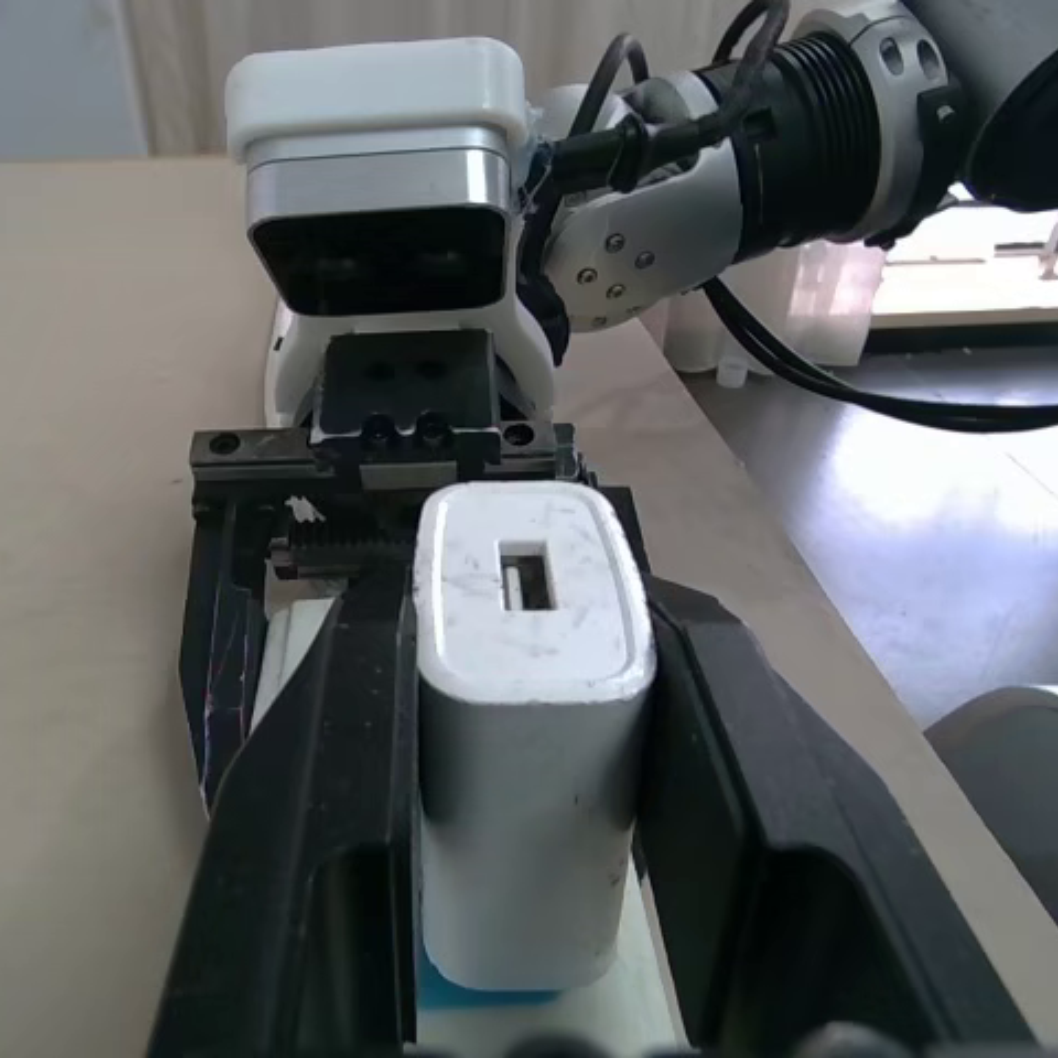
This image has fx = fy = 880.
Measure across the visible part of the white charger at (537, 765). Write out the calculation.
Real span ≈ 5.7 cm
Opposite edges: (530, 481), (544, 990)
Span in pixels = √((544 − 530)² + (990 − 481)²) = 509 px
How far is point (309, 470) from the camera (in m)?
0.166
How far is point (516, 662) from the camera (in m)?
0.076
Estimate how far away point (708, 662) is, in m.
0.074
